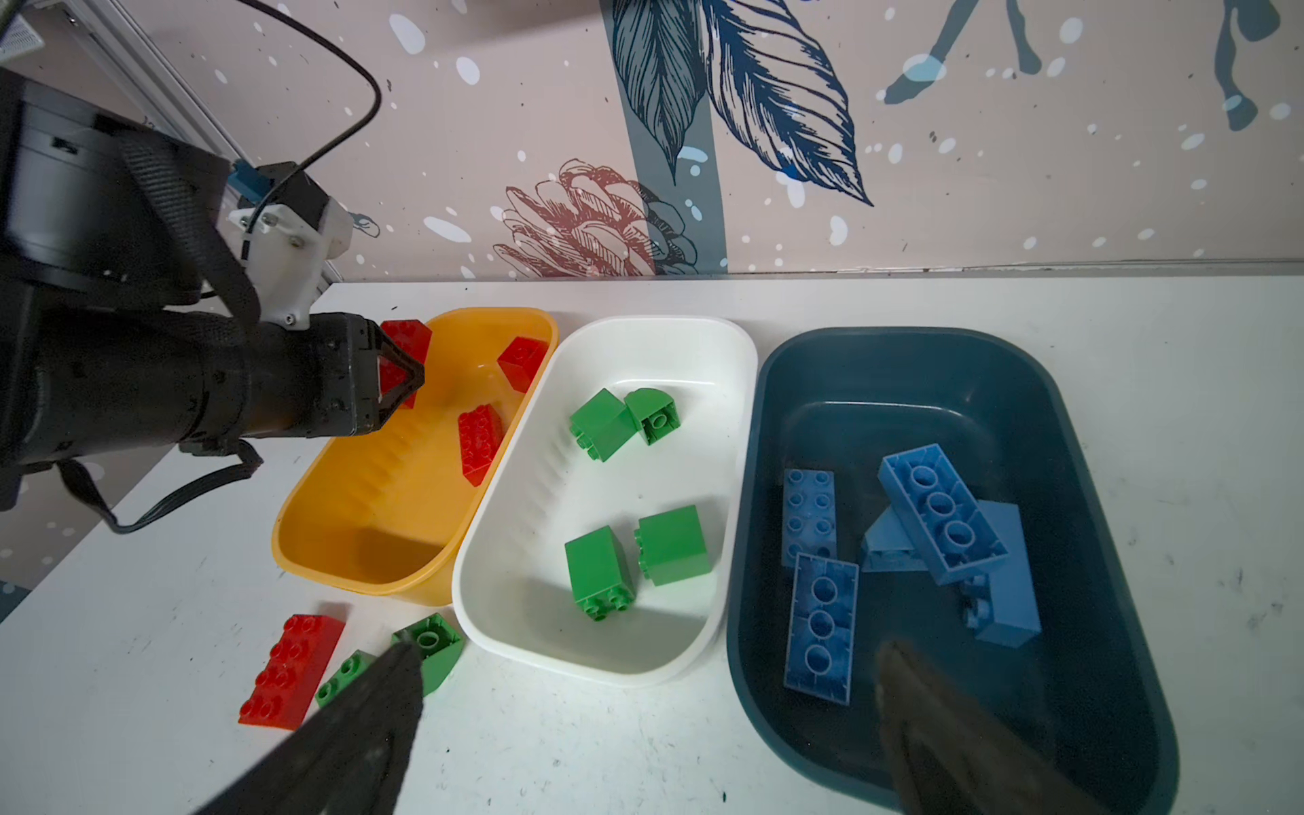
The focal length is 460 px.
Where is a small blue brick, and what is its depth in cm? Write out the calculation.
Position in the image: (822, 626)
Edge pixels: (790, 625), (853, 631)
Span in pixels = sqrt((853 - 790)**2 + (631 - 625)**2) = 63 px
True span ~ 3.2 cm
Depth = focal length * true span / span in pixels = 460 * 3.2 / 63 = 23.4 cm
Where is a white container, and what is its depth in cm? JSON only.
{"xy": [554, 496], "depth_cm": 35.8}
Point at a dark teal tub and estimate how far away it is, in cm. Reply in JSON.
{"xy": [862, 394], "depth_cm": 34.2}
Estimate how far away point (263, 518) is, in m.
0.42
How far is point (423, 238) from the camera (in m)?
0.62
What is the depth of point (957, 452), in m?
0.31
